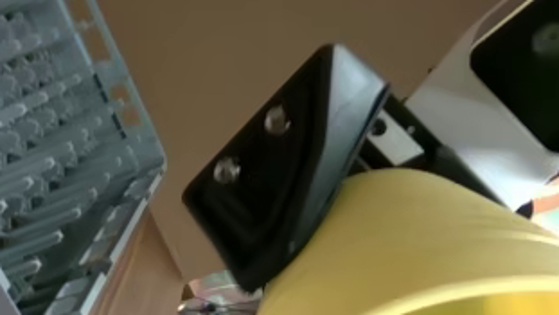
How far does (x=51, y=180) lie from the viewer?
0.60m

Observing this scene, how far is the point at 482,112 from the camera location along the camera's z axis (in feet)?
0.60

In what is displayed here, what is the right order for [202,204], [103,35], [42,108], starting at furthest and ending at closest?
[103,35]
[42,108]
[202,204]

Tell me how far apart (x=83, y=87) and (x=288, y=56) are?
0.29m

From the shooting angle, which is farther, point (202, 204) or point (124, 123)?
point (124, 123)

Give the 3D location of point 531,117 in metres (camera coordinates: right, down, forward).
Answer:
(0.072, -0.011, 0.177)

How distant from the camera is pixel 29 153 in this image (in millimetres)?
588

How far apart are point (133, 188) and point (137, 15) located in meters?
0.27

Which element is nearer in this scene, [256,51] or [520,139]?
[520,139]

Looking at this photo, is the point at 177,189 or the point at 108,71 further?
the point at 177,189

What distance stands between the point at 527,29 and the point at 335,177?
0.250ft

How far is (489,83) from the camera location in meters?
0.18

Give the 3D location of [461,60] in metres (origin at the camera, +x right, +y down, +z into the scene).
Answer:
(0.054, -0.029, 0.185)

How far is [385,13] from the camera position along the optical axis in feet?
2.82

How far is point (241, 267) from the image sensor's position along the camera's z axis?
0.422 ft

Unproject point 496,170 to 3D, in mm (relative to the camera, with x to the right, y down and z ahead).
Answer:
(66, 4, 185)

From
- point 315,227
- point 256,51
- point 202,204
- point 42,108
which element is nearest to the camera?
point 315,227

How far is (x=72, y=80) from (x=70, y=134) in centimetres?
8.2

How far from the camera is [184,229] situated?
0.97 m

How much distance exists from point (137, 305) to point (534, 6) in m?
0.72

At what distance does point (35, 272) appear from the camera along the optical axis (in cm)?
49.9

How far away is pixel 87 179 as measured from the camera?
0.65 meters

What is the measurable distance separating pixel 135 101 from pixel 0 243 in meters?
0.36
